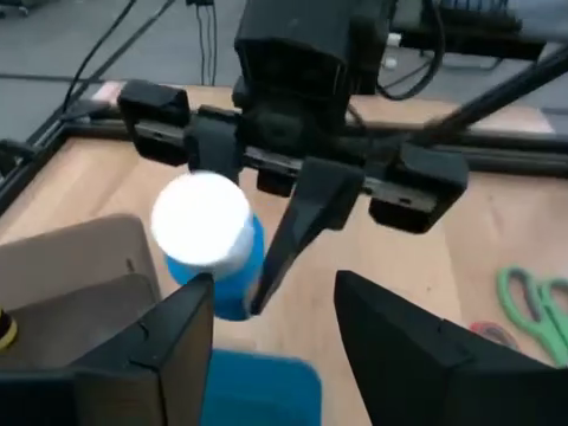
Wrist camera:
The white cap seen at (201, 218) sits 2.8 cm from the gripper's fingertips.
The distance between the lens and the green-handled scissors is 34.0 cm.
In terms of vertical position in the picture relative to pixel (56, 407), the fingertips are further up.
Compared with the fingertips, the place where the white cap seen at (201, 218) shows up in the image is higher.
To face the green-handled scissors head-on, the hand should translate 27.3 cm right and 15.2 cm down.
